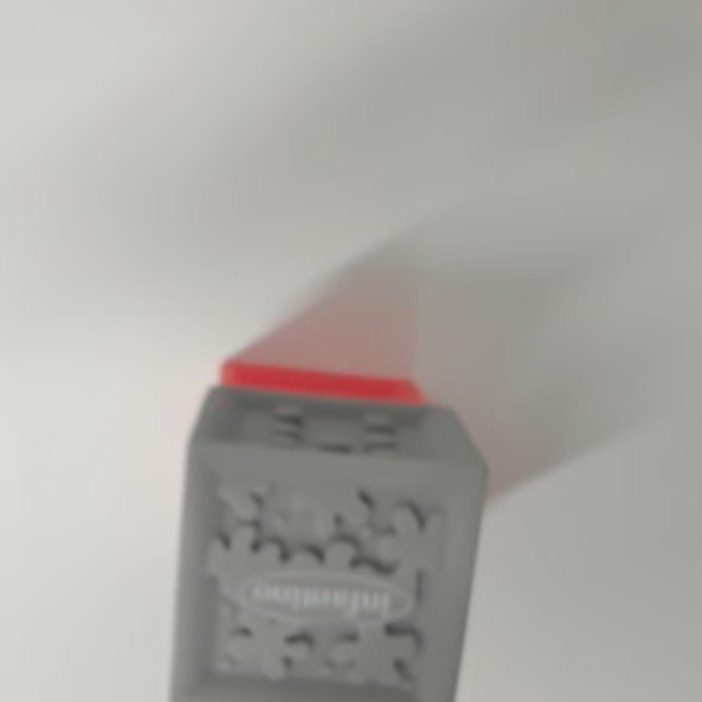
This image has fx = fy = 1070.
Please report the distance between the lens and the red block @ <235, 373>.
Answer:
28.3 cm
